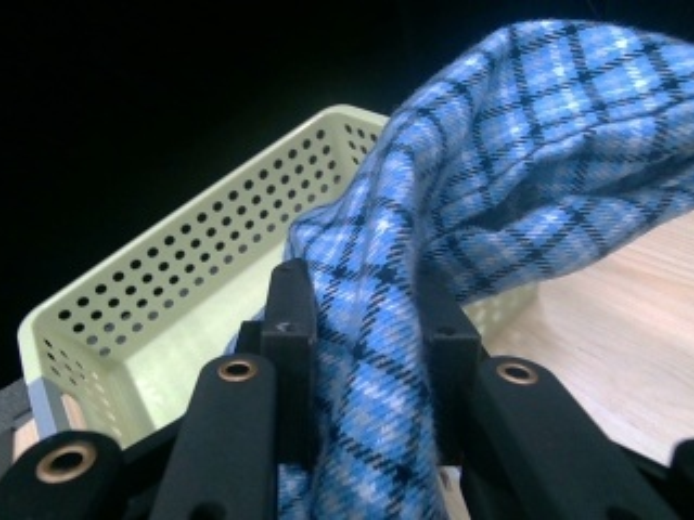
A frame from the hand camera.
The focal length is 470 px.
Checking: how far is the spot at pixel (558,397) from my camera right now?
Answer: Roughly 6.6 cm from the viewpoint.
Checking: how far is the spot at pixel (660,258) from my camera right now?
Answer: Roughly 32.0 cm from the viewpoint.
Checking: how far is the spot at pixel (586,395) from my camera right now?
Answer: Roughly 27.2 cm from the viewpoint.
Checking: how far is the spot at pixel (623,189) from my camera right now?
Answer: Roughly 9.8 cm from the viewpoint.
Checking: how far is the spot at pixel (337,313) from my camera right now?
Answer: Roughly 8.5 cm from the viewpoint.
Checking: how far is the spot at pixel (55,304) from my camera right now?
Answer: Roughly 31.0 cm from the viewpoint.
